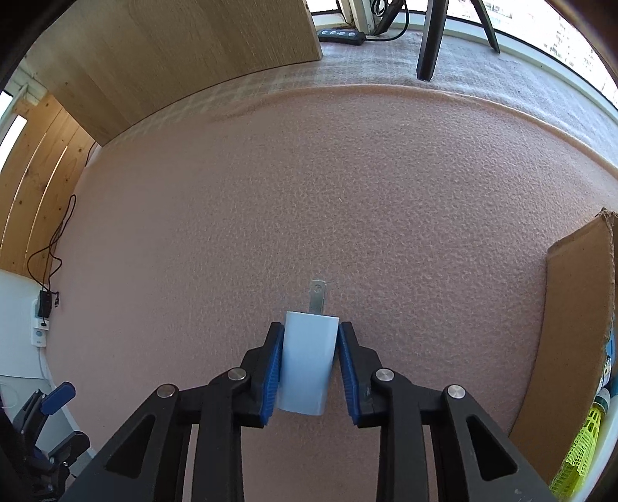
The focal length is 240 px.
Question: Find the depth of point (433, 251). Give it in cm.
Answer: About 12.5 centimetres from the camera.

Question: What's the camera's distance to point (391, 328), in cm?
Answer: 12.3 centimetres, roughly.

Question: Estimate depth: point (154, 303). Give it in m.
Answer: Maybe 0.175 metres.

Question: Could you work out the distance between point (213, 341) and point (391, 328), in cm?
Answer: My estimate is 11.6 centimetres.

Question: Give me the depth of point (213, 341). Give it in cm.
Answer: It's about 15.1 centimetres away.

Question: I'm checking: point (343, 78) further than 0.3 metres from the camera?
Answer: no

